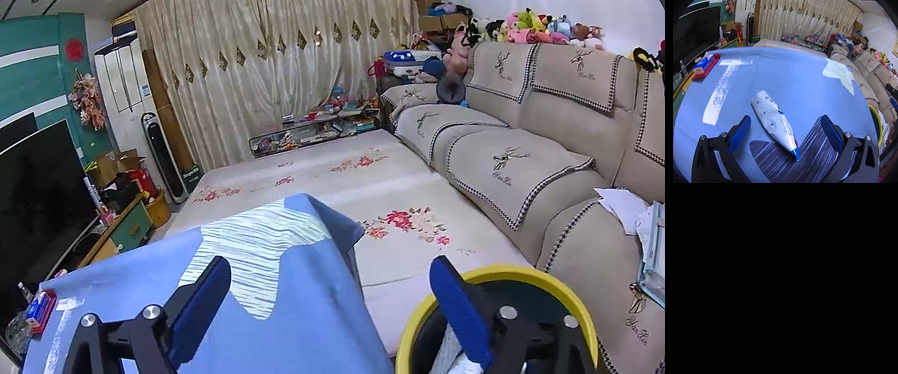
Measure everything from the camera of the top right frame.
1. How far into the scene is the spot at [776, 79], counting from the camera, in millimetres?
Its depth is about 190 mm.
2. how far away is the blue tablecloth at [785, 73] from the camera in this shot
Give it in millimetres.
Its depth is about 208 mm.
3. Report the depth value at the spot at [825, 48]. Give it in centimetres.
Roughly 207.5 cm from the viewpoint.
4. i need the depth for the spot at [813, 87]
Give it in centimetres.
19.7 cm.
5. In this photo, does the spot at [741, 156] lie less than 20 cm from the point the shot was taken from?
Yes.
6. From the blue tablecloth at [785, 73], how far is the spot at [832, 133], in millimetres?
Close to 169 mm.
